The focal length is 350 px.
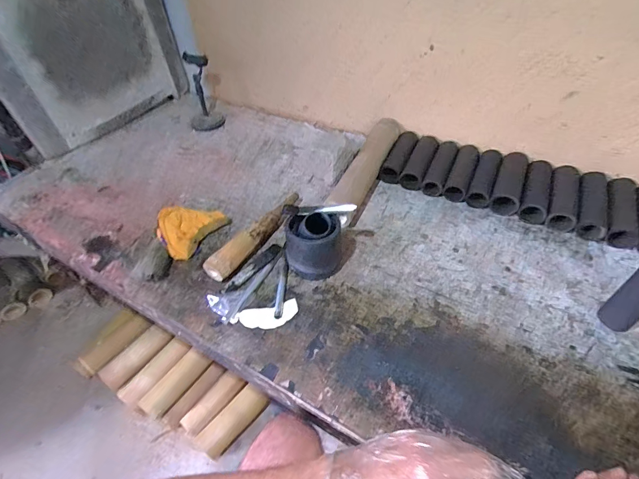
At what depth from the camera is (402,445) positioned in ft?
0.94

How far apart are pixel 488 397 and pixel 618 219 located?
469 mm

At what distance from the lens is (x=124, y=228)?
802mm

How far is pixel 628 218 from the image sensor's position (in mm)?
682

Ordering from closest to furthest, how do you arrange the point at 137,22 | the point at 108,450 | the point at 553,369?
the point at 553,369 → the point at 108,450 → the point at 137,22

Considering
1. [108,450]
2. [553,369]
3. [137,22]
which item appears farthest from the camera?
[137,22]

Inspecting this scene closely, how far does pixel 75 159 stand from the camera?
94.0 cm

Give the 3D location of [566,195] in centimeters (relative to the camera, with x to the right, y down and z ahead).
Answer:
(53.1, -9.4, 74.7)

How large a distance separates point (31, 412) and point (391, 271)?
1103mm

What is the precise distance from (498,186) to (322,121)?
0.56 meters

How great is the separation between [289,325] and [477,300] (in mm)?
341

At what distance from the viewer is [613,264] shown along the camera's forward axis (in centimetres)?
67.1

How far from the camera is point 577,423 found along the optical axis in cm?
48.6

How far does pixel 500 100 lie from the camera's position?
79.7 cm

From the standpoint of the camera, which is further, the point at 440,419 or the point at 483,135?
the point at 483,135

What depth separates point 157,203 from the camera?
2.879 feet

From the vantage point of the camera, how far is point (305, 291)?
25.86 inches

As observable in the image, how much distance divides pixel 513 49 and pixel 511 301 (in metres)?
0.52

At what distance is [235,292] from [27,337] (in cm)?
105.3

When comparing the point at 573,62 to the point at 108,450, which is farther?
the point at 108,450

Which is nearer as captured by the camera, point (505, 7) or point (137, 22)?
point (505, 7)

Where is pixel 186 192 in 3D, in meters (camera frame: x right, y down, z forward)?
(-0.346, -0.122, 0.904)

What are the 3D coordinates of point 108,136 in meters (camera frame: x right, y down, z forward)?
(-0.627, -0.305, 1.037)
